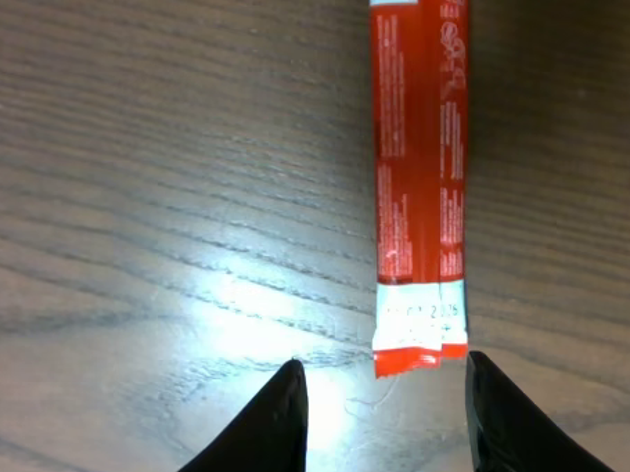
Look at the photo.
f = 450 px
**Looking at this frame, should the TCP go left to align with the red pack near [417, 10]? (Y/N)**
N

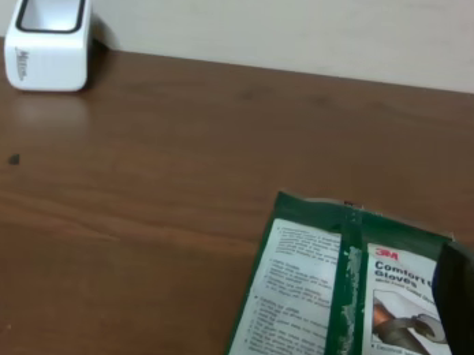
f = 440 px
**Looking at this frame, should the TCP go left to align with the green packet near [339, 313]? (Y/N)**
N

